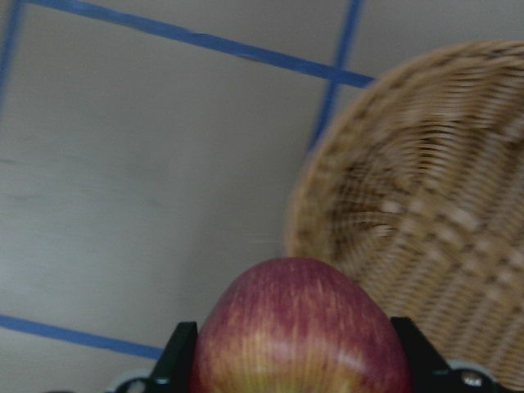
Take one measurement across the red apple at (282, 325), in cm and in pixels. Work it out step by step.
Physical size ~ 7.0 cm
Edges: (202, 325), (391, 325)
Apparent size = 391 - 202 = 189 px
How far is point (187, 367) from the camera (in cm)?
13.1
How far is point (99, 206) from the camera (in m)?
0.284
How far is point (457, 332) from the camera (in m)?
0.295
